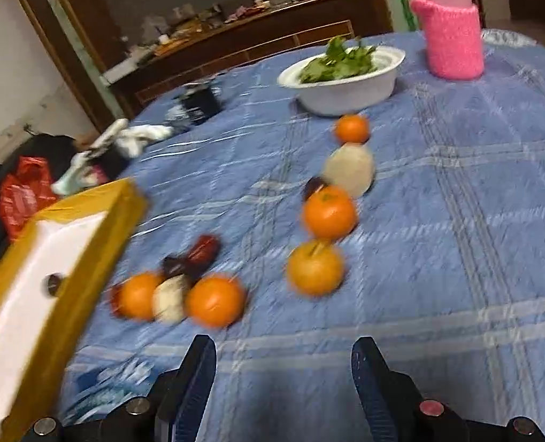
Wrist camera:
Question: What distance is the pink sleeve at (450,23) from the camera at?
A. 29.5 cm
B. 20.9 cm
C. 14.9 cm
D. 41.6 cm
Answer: A

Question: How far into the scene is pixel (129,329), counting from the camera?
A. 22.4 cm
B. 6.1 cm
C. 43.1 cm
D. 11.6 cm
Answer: A

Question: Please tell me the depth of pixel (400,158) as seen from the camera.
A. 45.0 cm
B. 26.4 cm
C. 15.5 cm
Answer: B

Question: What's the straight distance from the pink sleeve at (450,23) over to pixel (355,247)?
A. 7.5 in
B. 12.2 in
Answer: B

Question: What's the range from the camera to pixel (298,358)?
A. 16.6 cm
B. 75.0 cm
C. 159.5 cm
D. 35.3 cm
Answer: A

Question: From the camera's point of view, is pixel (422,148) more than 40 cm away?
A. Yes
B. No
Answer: B

